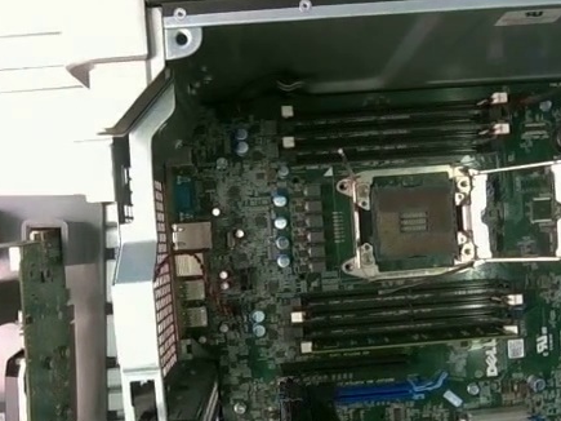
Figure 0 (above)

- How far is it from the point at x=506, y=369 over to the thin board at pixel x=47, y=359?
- 306 mm
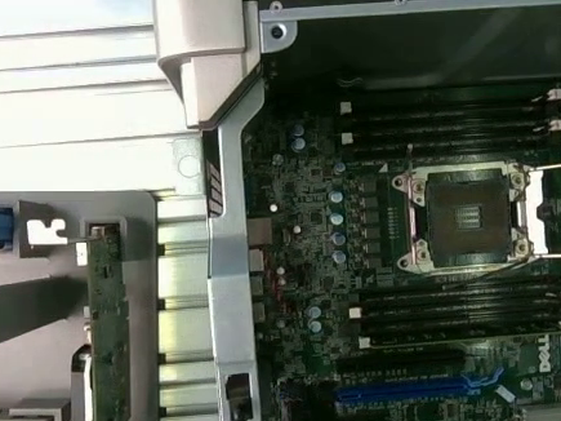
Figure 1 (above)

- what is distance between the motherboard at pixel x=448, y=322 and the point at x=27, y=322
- 271 mm
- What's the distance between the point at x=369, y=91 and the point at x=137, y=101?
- 165 mm
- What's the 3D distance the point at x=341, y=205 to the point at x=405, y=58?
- 104 mm
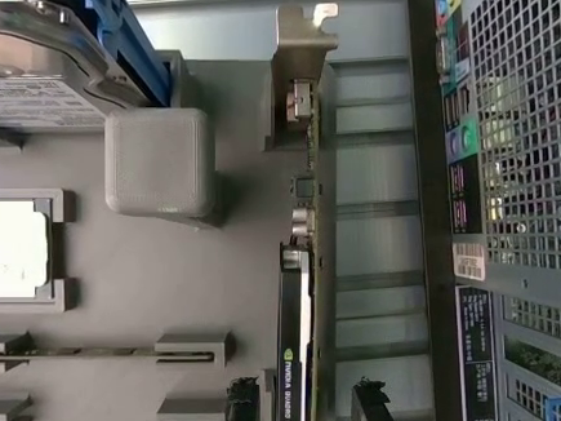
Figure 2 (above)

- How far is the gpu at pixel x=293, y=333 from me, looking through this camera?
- 200 mm
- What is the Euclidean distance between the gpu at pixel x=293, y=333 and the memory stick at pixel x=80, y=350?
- 129 mm
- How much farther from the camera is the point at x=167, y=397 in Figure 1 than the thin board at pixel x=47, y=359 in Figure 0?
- 62 mm
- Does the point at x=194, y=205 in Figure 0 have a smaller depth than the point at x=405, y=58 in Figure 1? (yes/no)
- No
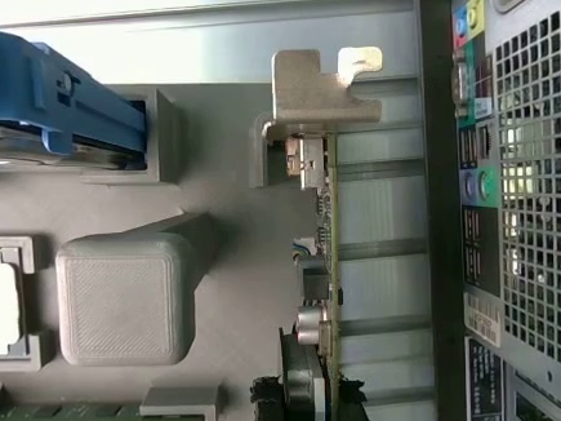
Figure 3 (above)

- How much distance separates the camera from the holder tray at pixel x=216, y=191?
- 249 mm
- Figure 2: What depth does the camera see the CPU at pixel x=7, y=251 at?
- 258 mm
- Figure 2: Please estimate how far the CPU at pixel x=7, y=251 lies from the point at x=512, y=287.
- 242 mm
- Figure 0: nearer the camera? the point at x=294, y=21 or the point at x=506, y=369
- The point at x=294, y=21
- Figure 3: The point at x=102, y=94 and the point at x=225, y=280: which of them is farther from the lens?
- The point at x=225, y=280
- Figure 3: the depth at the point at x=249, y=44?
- 251 mm
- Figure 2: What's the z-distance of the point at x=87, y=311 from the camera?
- 272 mm
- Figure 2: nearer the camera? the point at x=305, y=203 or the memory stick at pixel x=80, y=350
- The point at x=305, y=203
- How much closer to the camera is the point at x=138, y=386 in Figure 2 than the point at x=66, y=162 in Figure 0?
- 100 mm
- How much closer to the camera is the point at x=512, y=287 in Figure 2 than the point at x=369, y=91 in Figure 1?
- 144 mm
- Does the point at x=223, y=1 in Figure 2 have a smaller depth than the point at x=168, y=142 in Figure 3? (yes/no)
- No
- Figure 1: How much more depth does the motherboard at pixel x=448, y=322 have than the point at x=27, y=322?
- 57 mm
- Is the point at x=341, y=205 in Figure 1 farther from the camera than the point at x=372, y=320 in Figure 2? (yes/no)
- Yes
